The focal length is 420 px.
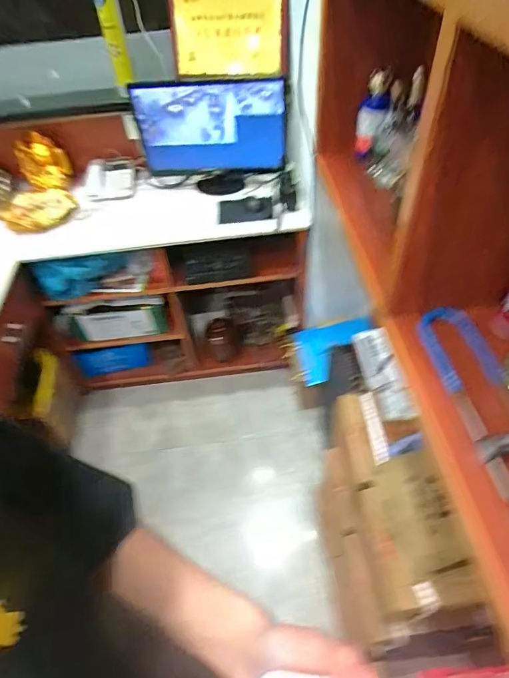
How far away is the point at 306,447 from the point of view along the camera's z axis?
1.749 metres

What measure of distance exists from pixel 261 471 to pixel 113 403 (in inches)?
30.22

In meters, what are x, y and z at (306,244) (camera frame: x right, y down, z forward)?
(0.182, -0.332, 1.496)

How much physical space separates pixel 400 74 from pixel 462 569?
40.43 inches

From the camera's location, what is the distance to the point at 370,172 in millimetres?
1155

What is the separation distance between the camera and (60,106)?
5.042 feet

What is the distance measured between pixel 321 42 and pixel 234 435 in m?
1.435

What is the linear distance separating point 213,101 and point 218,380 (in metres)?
1.140

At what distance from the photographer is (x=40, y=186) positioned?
1615 mm

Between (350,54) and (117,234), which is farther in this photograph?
(117,234)

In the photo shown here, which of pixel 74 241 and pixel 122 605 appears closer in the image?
pixel 122 605

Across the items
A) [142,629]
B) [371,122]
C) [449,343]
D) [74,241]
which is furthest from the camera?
[74,241]

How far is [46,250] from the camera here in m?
1.385

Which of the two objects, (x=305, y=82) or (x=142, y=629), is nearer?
(x=142, y=629)

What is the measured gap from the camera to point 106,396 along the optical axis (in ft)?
6.529

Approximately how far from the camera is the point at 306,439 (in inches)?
69.64

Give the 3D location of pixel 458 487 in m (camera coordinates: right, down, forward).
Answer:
(0.394, 0.288, 0.819)

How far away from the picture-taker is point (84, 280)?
1.531 m

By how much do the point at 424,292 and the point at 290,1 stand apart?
1.375 metres

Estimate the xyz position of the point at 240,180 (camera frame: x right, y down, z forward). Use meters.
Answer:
(-0.051, -0.596, 1.590)

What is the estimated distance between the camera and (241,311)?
86.25 inches

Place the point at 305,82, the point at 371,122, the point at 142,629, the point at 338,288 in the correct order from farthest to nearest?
the point at 338,288 → the point at 305,82 → the point at 371,122 → the point at 142,629

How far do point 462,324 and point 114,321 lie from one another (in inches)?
52.86
